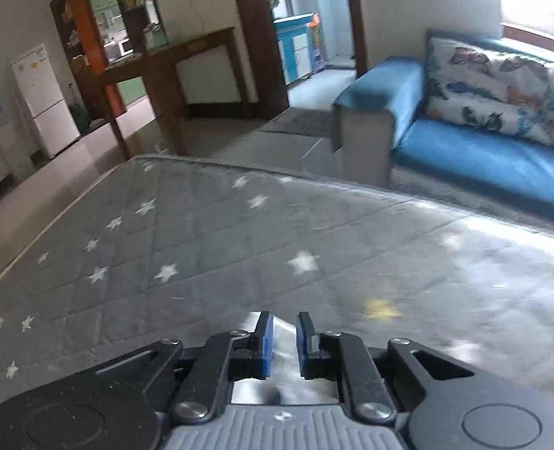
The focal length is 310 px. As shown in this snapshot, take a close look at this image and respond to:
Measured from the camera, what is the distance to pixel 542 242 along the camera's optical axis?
0.238 meters

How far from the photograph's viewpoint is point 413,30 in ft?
4.169

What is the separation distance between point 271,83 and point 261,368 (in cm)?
233.9

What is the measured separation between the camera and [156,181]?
461 mm

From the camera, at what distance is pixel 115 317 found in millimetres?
269

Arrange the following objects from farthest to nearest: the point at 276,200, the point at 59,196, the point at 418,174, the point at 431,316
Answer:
the point at 59,196 > the point at 418,174 > the point at 276,200 > the point at 431,316

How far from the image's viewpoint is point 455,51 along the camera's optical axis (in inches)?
42.23

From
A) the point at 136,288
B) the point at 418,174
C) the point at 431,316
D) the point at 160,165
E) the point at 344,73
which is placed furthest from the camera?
the point at 344,73

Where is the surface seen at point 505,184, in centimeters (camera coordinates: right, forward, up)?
(69.9, 77.3, 13.7)

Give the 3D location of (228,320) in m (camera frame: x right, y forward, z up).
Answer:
(-0.040, 0.248, -0.078)

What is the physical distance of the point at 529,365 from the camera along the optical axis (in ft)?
0.524

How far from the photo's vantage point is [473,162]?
0.862 metres

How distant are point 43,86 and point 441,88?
3879 millimetres

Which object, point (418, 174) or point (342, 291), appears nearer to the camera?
point (342, 291)

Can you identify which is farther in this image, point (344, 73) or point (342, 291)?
point (344, 73)

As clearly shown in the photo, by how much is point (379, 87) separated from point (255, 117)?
147.5cm

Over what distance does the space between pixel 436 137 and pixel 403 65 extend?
411mm

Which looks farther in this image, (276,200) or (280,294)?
(276,200)

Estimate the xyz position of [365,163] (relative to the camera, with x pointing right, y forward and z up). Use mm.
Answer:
(315, 1076, 221)

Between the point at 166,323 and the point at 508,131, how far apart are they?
1.340 metres

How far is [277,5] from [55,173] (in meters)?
2.984

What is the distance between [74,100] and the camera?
3.232 m

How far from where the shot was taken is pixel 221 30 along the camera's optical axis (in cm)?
178.5
